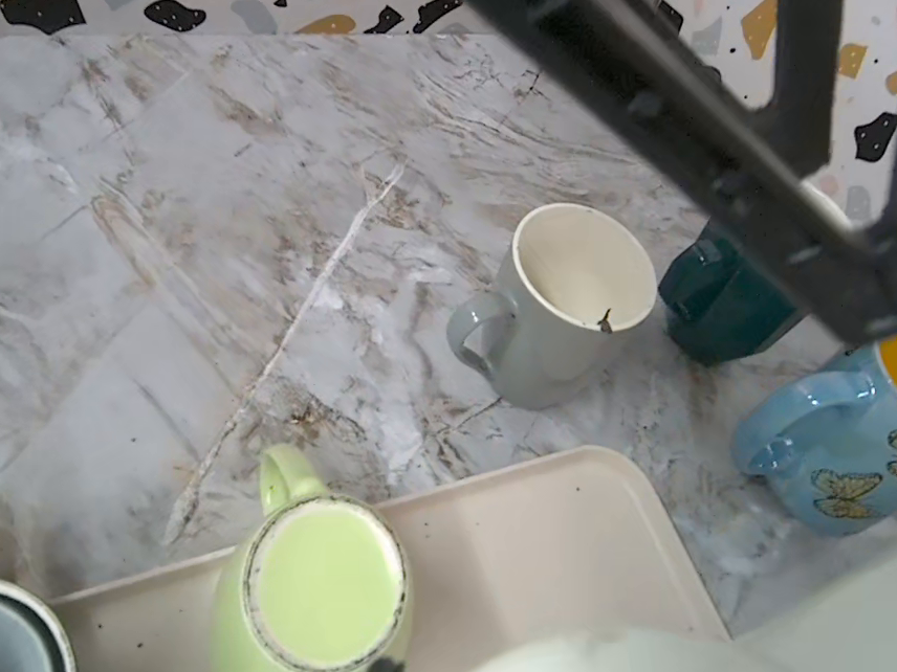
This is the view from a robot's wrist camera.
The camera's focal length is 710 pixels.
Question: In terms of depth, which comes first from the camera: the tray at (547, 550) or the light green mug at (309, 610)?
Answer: The light green mug

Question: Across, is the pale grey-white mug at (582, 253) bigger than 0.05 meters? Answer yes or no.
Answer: Yes

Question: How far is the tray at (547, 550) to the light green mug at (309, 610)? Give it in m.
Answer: 0.178 meters

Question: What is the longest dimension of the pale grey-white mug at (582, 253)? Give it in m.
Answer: 0.112 meters

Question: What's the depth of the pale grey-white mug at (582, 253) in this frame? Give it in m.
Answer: 0.400 meters

